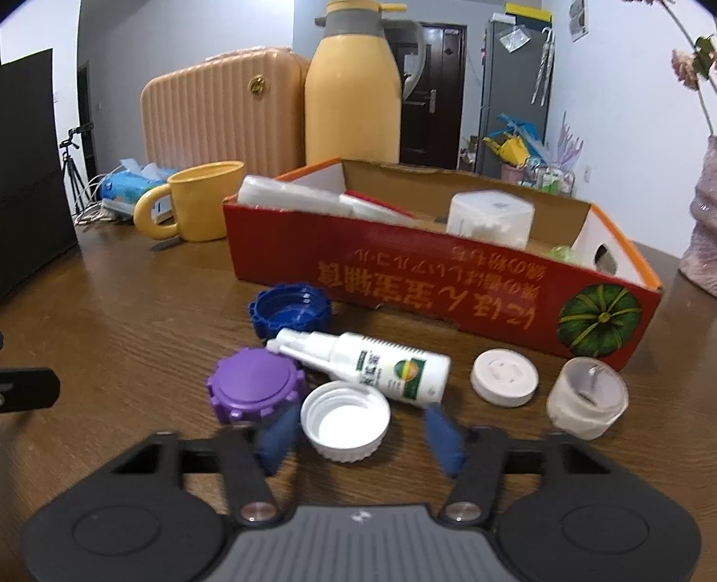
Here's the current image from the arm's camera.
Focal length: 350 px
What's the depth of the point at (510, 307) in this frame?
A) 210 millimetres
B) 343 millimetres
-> A) 210 millimetres
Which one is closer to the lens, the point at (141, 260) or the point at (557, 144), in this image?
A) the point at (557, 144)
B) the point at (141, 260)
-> B) the point at (141, 260)
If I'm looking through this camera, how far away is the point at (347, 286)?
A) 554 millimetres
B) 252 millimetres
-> B) 252 millimetres
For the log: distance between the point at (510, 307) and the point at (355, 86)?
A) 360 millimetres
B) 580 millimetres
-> A) 360 millimetres
